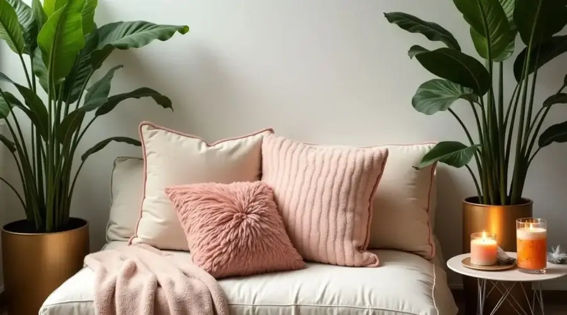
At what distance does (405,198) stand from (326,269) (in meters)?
0.46

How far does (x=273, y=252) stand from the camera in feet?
6.33

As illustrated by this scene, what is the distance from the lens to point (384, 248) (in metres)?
2.24

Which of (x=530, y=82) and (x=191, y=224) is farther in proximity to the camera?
(x=530, y=82)

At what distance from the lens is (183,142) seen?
2.31 metres

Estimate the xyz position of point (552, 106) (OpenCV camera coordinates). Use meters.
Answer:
(1.08, -0.20, 2.45)

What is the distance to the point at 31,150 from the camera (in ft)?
8.45

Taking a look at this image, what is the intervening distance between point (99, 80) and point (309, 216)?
39.9 inches

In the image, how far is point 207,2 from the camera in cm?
254

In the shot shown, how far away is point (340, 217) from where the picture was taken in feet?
6.61

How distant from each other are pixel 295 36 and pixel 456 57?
71 cm

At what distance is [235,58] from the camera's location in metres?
2.55

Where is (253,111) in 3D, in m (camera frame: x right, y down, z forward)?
(-0.13, -0.20, 2.57)

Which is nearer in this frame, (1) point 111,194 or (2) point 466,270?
(2) point 466,270

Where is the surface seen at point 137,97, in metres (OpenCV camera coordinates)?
(-0.58, -0.23, 2.40)

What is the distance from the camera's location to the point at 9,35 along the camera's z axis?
2.18 meters

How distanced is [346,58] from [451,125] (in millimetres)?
510

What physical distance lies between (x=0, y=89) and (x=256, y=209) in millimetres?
1059

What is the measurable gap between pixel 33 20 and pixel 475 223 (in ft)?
6.01

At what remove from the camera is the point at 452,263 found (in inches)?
79.4

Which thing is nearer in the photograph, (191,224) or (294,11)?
(191,224)
